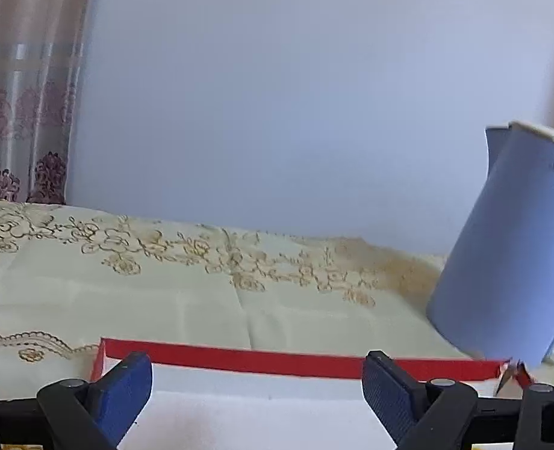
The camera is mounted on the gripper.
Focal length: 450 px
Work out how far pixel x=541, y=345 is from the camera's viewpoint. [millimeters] Looks like 401 millimeters.
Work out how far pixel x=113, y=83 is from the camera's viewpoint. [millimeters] Looks like 1087 millimeters.
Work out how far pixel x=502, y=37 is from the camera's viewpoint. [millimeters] Looks like 834 millimeters.
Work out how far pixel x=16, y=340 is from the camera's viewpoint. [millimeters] Looks like 266 millimeters.
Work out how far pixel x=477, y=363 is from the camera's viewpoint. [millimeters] Looks like 320 millimeters.
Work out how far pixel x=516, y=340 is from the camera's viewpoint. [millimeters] Looks like 392 millimeters.
